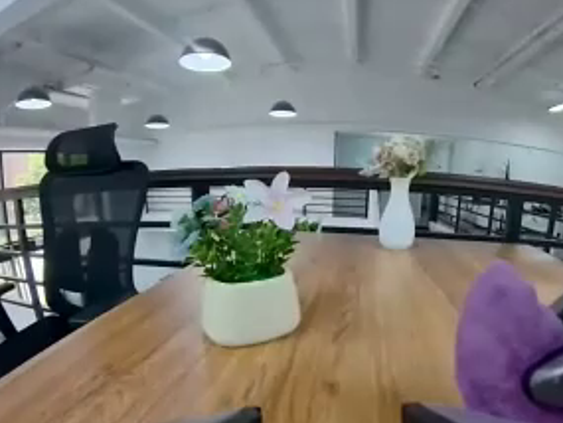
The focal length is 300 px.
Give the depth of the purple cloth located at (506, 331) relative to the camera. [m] Maybe 0.153m.
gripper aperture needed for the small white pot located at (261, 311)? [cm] 7.3cm
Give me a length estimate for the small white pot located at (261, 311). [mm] Somewhere around 120mm.
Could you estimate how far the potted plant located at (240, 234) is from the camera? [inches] About 12.8in from the camera.
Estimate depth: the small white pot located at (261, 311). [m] Estimated at 0.350m.
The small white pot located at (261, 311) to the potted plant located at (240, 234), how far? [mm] Straight line: 96mm.
